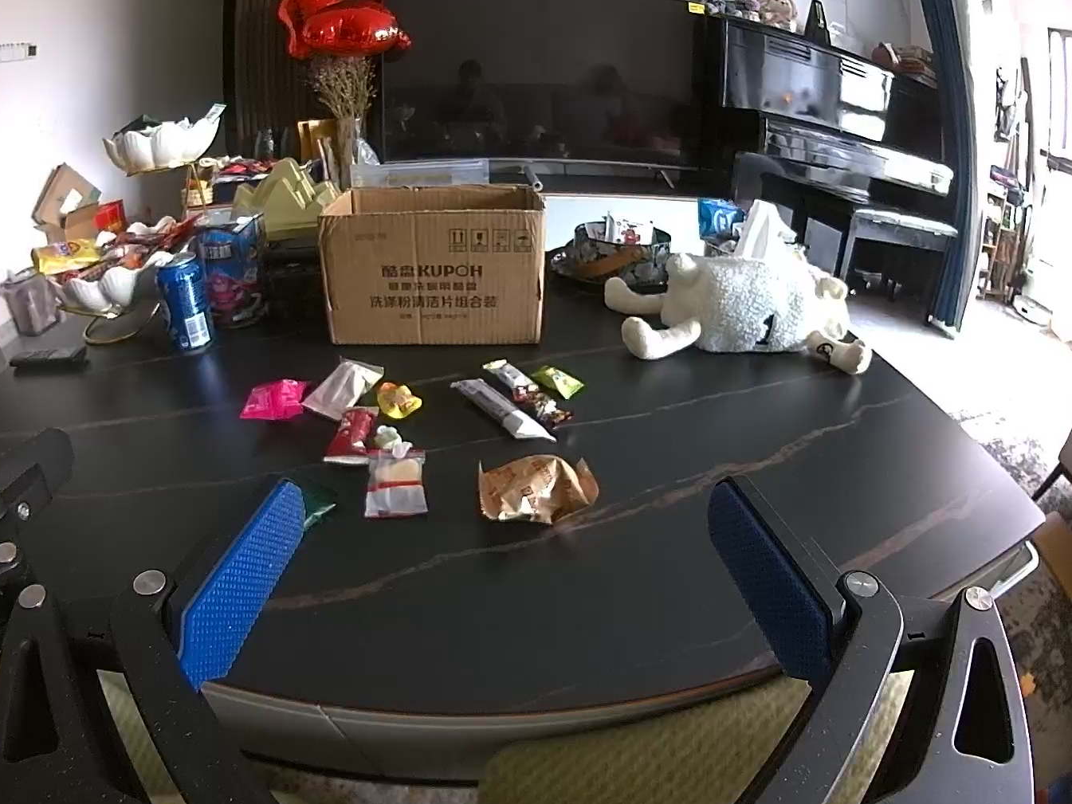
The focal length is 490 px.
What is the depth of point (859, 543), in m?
0.270
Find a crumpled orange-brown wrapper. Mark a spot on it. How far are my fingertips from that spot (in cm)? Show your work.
Where the fingertips would meet: pixel (510, 466), depth ~ 12.9 cm
Crumpled orange-brown wrapper: pixel (536, 489), depth ~ 30.0 cm
Ahead = object depth - fingertip depth = 30.0 - 12.9 = 17.1 cm
Right of the fingertips ~ 1.8 cm
Down from the fingertips ~ 6.4 cm
Distance = sqrt(ahead**2 + right**2 + down**2) = sqrt(17.1**2 + 1.8**2 + 6.4**2) = 18.3 cm
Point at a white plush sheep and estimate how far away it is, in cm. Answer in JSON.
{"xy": [746, 305], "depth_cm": 50.4}
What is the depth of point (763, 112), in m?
1.353
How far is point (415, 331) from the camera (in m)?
0.534
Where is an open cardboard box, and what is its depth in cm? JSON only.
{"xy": [435, 276], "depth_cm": 50.3}
